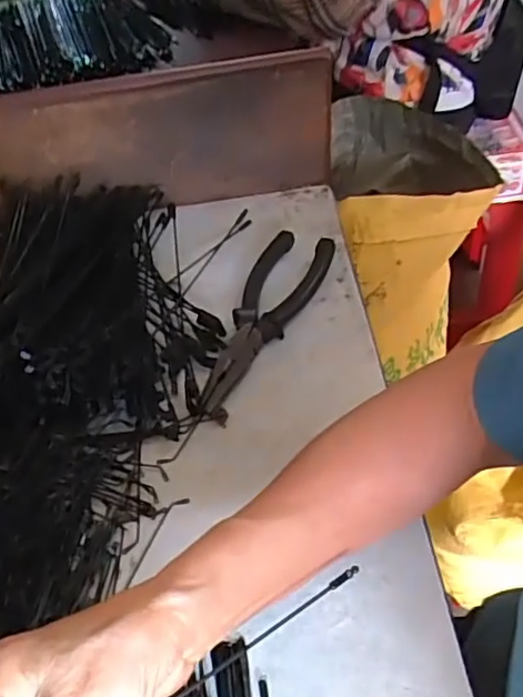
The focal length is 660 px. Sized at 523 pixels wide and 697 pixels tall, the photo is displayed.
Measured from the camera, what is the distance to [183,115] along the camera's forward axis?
21.64 inches

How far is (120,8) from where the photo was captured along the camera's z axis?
867mm

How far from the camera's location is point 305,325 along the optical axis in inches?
19.35

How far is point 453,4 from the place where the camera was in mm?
839

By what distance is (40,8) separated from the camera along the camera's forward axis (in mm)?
795

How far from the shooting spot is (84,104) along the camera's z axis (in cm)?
53.6

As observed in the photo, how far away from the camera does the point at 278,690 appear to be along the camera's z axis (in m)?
0.333

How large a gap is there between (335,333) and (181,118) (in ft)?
0.735

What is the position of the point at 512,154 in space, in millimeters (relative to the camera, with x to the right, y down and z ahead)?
(380, -293, 1023)

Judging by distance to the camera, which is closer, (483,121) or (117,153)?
(117,153)

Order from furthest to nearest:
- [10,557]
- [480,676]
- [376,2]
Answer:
[376,2], [480,676], [10,557]

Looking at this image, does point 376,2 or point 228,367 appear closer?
point 228,367

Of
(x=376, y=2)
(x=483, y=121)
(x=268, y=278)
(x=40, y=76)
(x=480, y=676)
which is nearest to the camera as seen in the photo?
(x=480, y=676)

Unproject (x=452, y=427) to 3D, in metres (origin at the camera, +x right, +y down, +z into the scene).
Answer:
(0.100, 0.042, 0.345)

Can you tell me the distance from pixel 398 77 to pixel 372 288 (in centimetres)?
40.3

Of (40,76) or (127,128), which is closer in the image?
(127,128)

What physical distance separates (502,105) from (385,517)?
86.3 cm

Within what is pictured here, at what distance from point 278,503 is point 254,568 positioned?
3.4 cm

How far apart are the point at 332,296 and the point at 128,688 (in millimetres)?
331

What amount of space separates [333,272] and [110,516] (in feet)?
0.837

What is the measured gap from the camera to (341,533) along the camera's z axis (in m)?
0.319

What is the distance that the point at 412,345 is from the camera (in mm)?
733

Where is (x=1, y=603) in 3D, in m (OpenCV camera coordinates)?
(-0.144, 0.142, 0.356)
